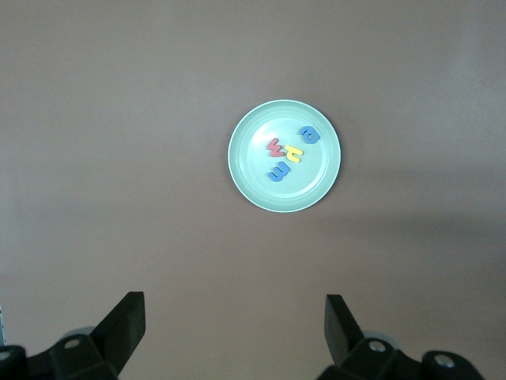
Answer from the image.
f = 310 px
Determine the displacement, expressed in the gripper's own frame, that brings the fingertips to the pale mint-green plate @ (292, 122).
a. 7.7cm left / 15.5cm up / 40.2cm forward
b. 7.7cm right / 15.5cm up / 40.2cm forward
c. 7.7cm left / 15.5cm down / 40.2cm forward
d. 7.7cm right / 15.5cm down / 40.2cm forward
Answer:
b.
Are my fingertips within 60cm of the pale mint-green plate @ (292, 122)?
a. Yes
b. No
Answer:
a.
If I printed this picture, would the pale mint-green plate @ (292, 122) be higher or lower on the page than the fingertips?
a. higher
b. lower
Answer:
a.
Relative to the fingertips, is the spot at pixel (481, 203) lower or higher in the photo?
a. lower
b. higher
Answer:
b.
